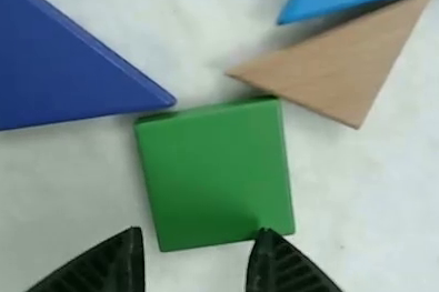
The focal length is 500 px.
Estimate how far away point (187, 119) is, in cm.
11.8
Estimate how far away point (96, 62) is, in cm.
11.6
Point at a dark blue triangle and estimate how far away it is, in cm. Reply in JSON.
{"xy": [31, 58], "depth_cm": 11.7}
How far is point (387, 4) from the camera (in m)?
0.11
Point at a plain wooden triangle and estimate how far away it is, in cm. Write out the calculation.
Position in the image: (342, 63)
Endpoints: (328, 29), (364, 118)
Apparent span = sqrt((364 - 328)^2 + (118 - 29)^2) = 96 px
Actual span: about 2.2 cm
Distance = focal length * actual span / apparent span = 500 * 2.2 / 96 = 11.5 cm
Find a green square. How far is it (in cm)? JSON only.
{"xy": [214, 169], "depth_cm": 12.2}
